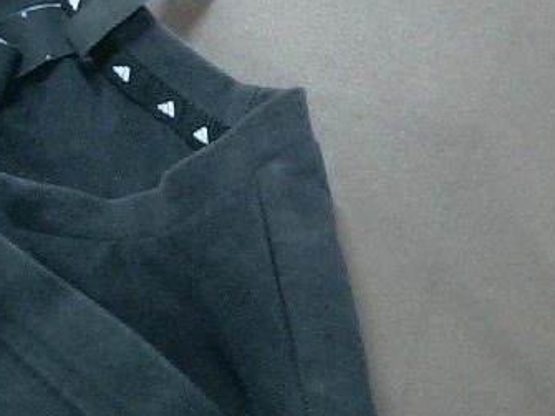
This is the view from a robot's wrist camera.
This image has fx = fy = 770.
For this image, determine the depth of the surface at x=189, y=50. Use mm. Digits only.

240

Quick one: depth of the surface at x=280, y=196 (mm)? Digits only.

214

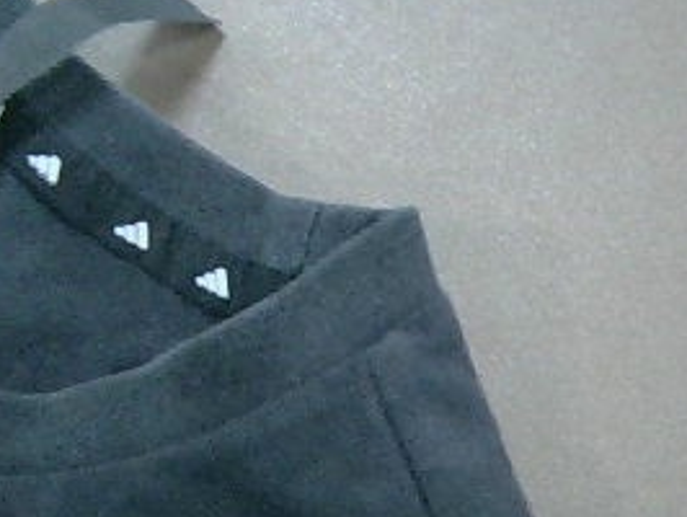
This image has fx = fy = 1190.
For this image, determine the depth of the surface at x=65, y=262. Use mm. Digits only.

213

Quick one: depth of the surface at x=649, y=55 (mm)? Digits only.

211

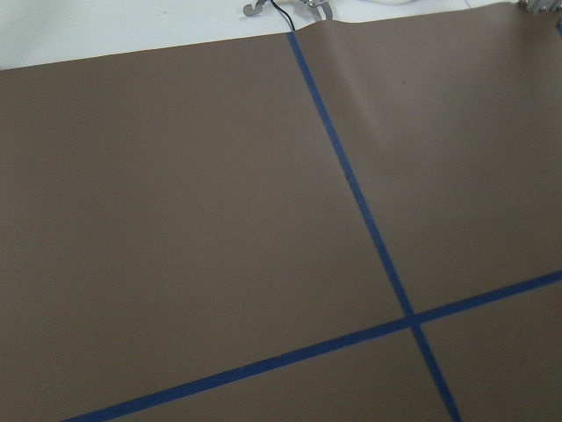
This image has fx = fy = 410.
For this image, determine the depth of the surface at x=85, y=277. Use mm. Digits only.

382

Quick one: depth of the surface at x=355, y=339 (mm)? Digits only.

378

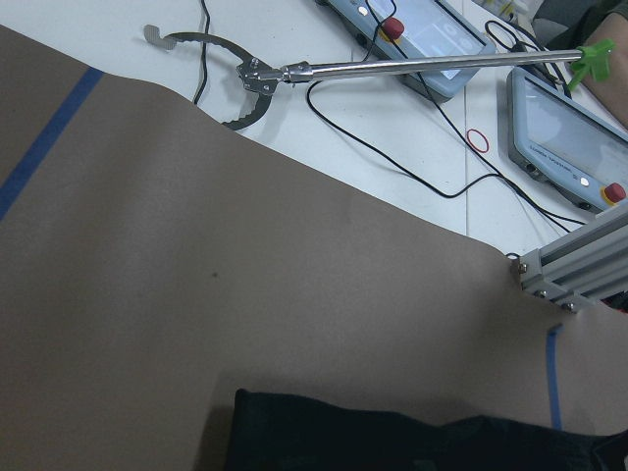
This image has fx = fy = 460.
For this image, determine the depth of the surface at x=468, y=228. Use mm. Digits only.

533

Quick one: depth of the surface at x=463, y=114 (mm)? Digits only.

638

